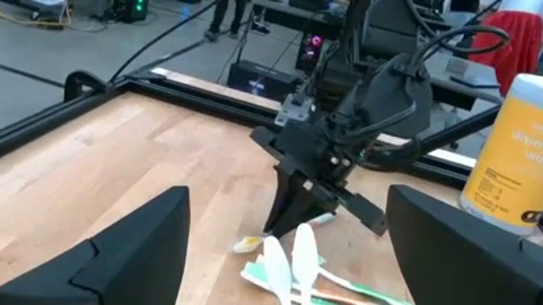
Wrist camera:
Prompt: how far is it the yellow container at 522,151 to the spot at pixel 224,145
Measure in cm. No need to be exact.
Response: 42 centimetres

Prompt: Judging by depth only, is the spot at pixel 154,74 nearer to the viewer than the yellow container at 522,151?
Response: no

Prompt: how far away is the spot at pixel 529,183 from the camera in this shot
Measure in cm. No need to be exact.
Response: 60 centimetres

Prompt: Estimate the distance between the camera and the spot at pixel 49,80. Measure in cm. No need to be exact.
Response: 282 centimetres

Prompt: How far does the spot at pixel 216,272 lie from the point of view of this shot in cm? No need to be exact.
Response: 42 centimetres

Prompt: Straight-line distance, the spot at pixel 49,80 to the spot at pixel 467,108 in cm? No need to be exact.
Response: 266 centimetres

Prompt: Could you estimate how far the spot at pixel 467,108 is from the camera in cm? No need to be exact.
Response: 119 centimetres

